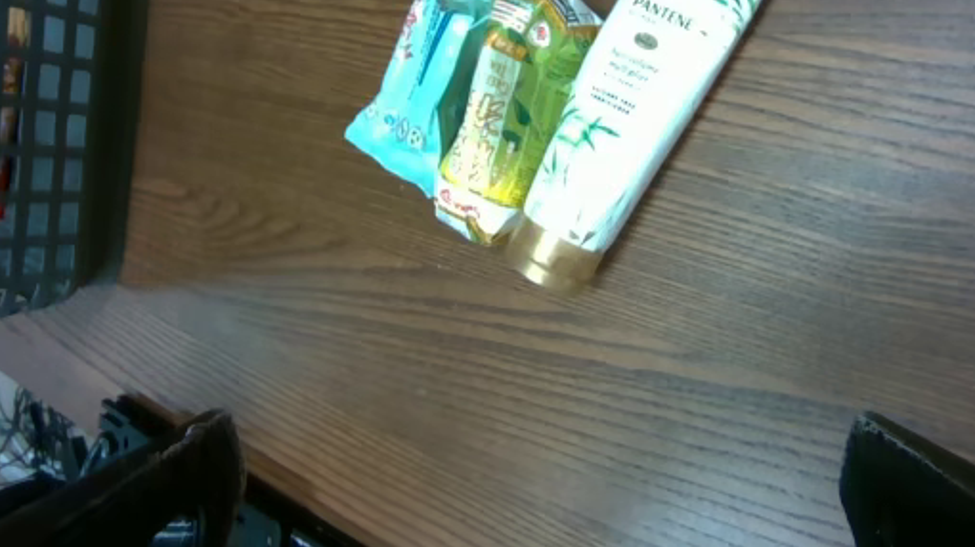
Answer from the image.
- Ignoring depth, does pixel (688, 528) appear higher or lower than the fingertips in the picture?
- Pixel (688, 528) is lower in the picture.
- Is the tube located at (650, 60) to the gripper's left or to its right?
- Right.
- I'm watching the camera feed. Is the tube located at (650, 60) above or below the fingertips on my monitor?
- In the picture, the tube located at (650, 60) is above the fingertips.
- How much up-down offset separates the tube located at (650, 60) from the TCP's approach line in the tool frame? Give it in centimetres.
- 1.7 centimeters up in the tool frame.
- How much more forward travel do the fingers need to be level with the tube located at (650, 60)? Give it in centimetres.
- Roughly 23.1 centimeters.
